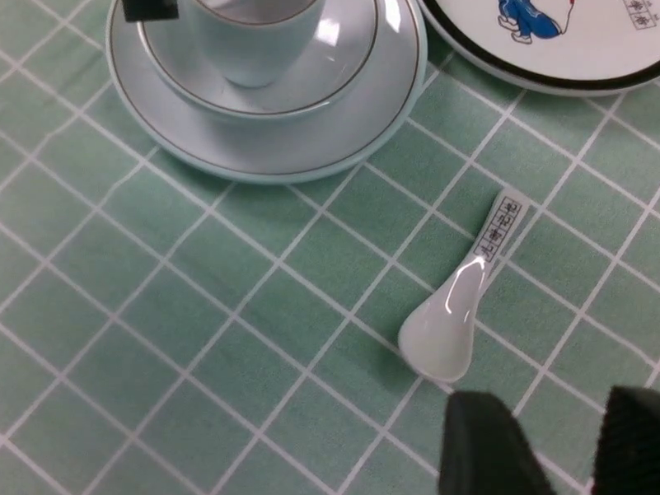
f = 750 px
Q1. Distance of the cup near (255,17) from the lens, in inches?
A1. About 13.8 in from the camera.

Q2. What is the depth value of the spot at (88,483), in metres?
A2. I'd estimate 0.351 m.

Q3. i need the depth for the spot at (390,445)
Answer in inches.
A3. Close to 14.8 in.

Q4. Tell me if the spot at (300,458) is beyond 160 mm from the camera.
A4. yes

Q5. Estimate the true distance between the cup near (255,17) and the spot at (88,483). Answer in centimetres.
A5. I'd say 23.5 cm.

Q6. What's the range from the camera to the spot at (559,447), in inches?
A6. It's 15.2 in away.

